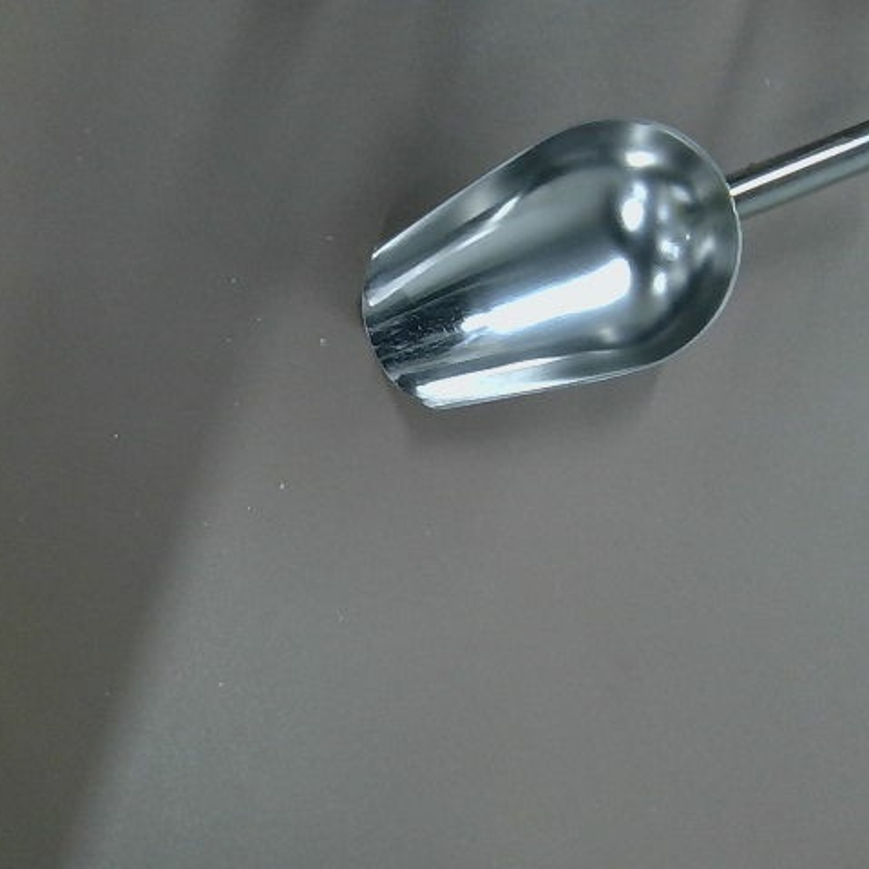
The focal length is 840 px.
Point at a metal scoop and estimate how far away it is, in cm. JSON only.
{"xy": [571, 270], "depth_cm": 33.6}
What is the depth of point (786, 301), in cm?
36.7
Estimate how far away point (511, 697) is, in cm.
36.2
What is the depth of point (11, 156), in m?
0.334
